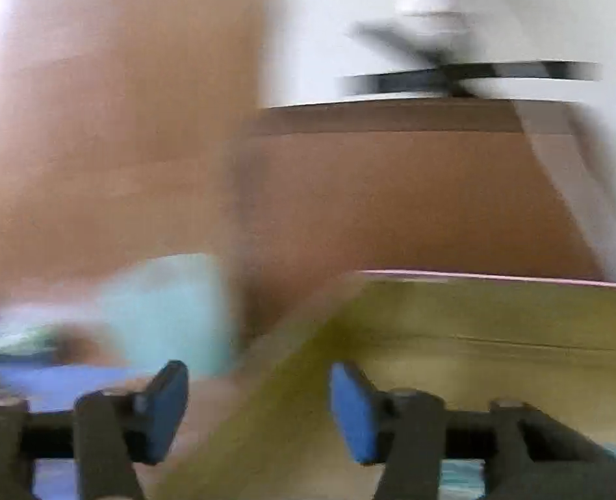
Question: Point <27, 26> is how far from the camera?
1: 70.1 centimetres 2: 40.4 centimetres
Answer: 2

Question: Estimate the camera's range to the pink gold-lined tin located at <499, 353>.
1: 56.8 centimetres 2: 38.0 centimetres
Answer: 2

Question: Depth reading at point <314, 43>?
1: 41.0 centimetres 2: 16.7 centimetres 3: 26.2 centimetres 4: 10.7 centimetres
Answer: 1

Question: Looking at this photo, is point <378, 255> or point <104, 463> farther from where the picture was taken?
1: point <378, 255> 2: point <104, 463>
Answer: 1

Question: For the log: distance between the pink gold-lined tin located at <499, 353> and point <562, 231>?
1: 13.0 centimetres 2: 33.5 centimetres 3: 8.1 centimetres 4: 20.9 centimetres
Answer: 1

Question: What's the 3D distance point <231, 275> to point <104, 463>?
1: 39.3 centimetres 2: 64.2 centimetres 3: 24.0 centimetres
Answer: 1

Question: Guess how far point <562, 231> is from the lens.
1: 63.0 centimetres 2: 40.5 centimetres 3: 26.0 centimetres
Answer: 2

